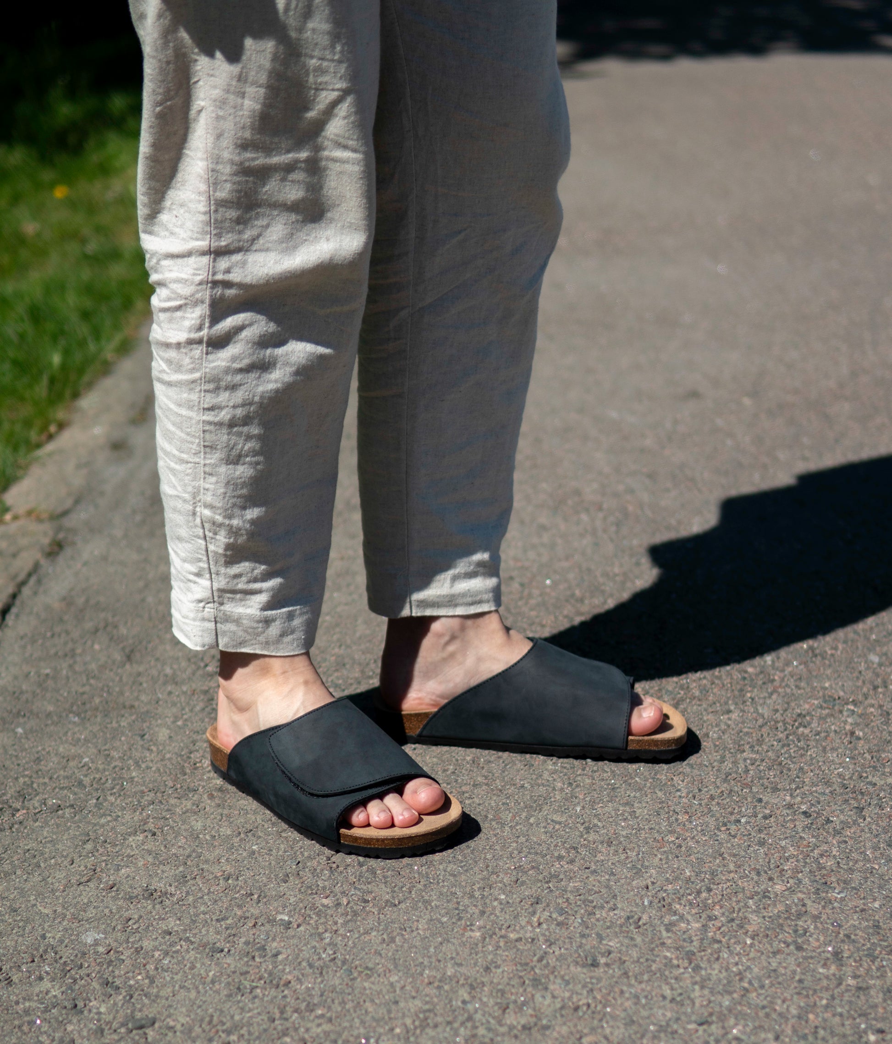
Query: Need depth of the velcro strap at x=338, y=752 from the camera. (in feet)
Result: 4
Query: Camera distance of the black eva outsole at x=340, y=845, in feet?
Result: 4
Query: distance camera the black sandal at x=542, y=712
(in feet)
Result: 4
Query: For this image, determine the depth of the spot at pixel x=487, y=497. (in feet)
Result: 4
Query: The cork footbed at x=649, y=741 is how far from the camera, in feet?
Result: 4
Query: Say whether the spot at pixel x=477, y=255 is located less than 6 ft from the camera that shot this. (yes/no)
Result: yes
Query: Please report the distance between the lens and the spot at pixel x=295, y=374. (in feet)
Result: 4
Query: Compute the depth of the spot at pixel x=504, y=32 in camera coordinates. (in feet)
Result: 4
